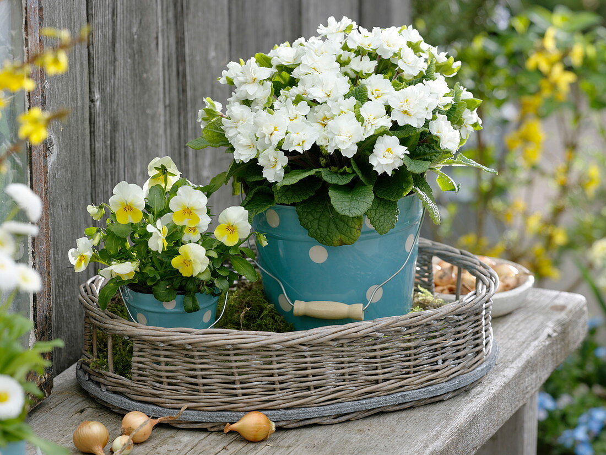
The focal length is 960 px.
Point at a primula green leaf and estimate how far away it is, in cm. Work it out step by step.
Position in the image: (328, 222)
Endpoints: (297, 204), (357, 238)
Apparent size = √((357 - 297)² + (238 - 204)²) = 69 px
True size ≈ 7.8 cm
Depth = focal length · true size / apparent size = 960 · 7.8 / 69 = 108.5 cm
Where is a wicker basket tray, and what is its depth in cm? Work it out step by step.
Position in the image: (299, 357)
Endpoints: (78, 378), (490, 341)
Apparent size = √((490 - 78)² + (378 - 341)²) = 414 px
True size ≈ 45.6 cm
Depth = focal length · true size / apparent size = 960 · 45.6 / 414 = 105.7 cm
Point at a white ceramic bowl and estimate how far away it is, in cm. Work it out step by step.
Position in the image: (506, 296)
Endpoints: (437, 296), (534, 283)
Apparent size = √((534 - 437)² + (296 - 283)²) = 98 px
True size ≈ 14.0 cm
Depth = focal length · true size / apparent size = 960 · 14.0 / 98 = 137.1 cm
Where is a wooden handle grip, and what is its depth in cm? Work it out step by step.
Position in the image: (328, 310)
Endpoints: (295, 308), (363, 313)
Apparent size = √((363 - 295)² + (313 - 308)²) = 68 px
True size ≈ 8.0 cm
Depth = focal length · true size / apparent size = 960 · 8.0 / 68 = 112.9 cm
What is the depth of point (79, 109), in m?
1.214
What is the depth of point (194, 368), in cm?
103.8
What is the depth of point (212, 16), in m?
1.482
